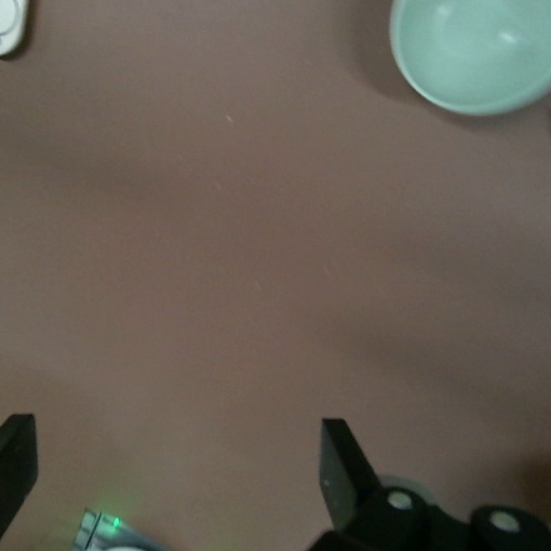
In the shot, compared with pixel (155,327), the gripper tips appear lower.
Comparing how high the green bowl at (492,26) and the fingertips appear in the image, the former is higher.
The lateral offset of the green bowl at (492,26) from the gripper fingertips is 22.3 cm right.
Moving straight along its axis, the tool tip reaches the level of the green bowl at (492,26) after 22.0 cm.
